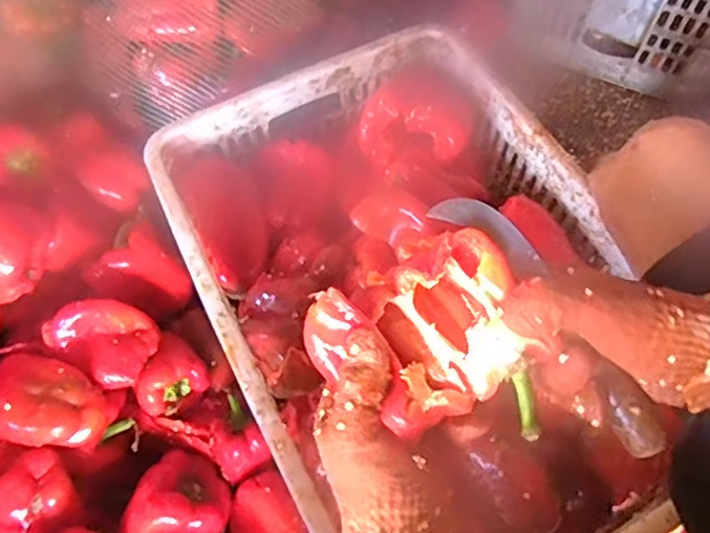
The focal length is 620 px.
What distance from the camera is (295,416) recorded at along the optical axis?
0.56 meters

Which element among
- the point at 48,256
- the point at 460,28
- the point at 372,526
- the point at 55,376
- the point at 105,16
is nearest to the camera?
the point at 372,526

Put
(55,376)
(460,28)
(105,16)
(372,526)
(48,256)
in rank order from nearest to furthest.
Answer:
(372,526)
(55,376)
(48,256)
(105,16)
(460,28)

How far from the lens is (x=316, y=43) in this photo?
736mm

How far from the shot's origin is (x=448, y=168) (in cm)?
62.7

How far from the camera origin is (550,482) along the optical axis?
18.44 inches

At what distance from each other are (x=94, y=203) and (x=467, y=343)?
46.1 cm

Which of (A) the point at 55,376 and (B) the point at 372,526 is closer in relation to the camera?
(B) the point at 372,526

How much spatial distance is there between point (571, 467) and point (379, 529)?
0.22 meters

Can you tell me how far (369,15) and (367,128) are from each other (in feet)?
0.78

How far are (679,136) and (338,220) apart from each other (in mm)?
331

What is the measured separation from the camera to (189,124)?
0.61 meters

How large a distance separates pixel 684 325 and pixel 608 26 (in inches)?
27.10

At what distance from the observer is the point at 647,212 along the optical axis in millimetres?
419

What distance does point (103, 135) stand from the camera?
2.176 ft

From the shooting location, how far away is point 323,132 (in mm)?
689

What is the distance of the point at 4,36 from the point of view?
656 millimetres

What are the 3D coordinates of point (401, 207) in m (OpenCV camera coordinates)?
(0.043, -0.055, 0.571)

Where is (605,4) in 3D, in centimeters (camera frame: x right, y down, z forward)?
(34.8, -36.4, 84.7)

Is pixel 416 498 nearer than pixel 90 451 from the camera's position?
Yes

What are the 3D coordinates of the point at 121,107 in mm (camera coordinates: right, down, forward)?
(-267, -181, 697)

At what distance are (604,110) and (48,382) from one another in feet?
2.68

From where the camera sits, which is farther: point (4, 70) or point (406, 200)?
point (4, 70)
